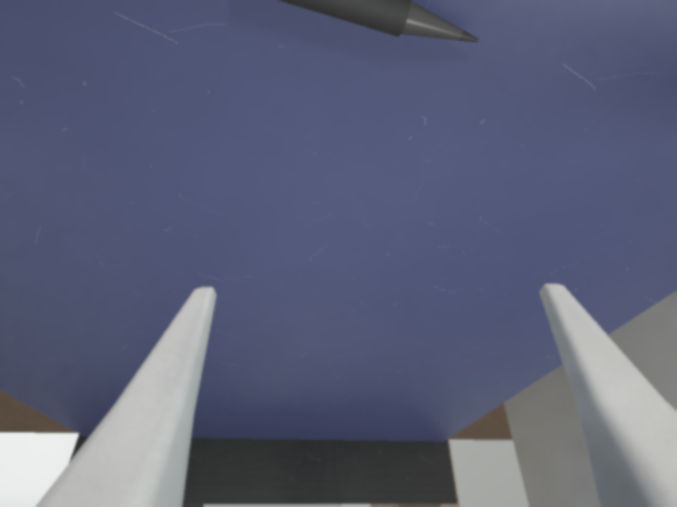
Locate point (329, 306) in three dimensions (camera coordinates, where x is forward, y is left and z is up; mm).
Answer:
(480, 10, -64)

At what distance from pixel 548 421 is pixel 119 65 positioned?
1.131 m

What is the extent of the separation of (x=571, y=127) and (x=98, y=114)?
0.319m

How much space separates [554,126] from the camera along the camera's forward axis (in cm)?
27.6

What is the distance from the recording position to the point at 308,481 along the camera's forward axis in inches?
39.81

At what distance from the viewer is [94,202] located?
13.07 inches

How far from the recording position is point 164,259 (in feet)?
1.306

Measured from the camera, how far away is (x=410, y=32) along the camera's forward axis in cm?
20.9

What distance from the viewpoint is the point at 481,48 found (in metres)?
0.232

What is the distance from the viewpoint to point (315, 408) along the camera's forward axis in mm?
831

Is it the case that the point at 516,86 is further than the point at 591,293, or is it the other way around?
the point at 591,293

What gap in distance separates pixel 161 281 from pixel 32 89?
225 millimetres

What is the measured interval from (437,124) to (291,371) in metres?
0.495

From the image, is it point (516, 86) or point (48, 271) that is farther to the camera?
point (48, 271)

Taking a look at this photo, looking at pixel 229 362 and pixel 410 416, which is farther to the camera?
pixel 410 416

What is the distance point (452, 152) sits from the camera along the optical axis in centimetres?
29.3

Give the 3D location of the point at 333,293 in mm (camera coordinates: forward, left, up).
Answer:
(455, 5, -46)
